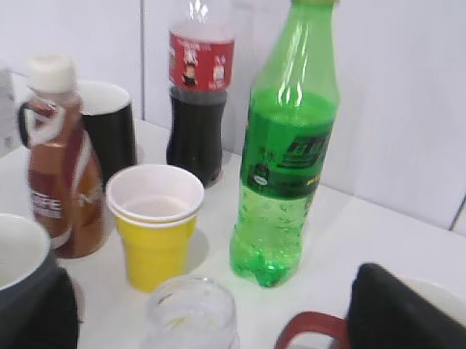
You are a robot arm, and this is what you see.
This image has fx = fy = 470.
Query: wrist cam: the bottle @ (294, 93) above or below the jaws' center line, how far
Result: Up by 0.016 meters
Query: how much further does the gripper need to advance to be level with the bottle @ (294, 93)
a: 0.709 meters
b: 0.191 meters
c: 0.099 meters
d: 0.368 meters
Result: b
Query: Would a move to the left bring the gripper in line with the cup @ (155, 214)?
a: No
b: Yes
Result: b
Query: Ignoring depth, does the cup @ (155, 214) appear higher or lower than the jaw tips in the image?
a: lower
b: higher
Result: b
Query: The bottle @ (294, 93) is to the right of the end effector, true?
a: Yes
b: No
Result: a
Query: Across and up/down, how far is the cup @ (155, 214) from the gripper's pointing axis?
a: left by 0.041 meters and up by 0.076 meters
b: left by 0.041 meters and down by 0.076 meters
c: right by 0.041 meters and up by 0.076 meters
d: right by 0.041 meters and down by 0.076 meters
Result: b
